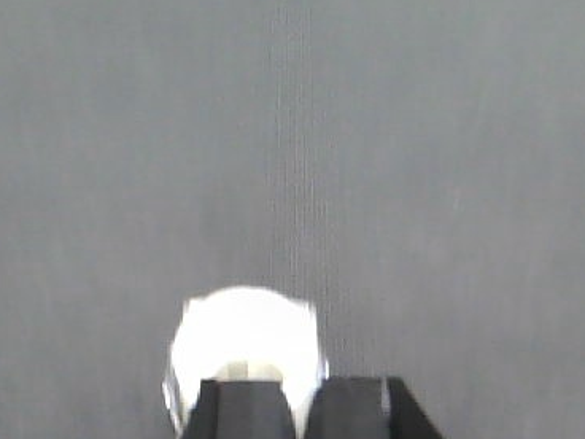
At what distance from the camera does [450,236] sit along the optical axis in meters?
0.365

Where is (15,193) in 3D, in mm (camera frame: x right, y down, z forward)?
(-133, -13, 380)

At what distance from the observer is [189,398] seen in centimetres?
18.5

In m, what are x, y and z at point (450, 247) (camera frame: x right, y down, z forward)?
(0.073, 0.013, 0.361)

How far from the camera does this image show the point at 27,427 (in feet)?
0.992

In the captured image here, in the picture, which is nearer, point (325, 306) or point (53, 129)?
point (325, 306)

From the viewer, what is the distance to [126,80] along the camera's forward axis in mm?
433

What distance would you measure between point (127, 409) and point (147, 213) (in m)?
0.102

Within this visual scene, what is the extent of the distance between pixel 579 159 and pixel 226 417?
13.49 inches

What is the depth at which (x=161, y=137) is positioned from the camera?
0.405 m

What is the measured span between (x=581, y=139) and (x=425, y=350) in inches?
6.34

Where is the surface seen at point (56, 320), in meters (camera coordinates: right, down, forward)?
(-0.100, 0.043, 0.334)

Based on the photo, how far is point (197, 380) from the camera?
18.2cm

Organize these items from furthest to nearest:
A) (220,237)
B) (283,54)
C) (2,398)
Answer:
(283,54)
(220,237)
(2,398)

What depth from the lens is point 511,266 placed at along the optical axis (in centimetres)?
35.5

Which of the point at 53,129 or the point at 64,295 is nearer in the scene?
the point at 64,295

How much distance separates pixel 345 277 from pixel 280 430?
0.251 meters

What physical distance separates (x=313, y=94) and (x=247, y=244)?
0.107 metres

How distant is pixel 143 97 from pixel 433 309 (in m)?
0.195

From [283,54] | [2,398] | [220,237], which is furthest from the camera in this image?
[283,54]

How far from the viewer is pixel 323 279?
349 millimetres

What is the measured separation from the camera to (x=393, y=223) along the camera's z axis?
0.370 metres

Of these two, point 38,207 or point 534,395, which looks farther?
point 38,207
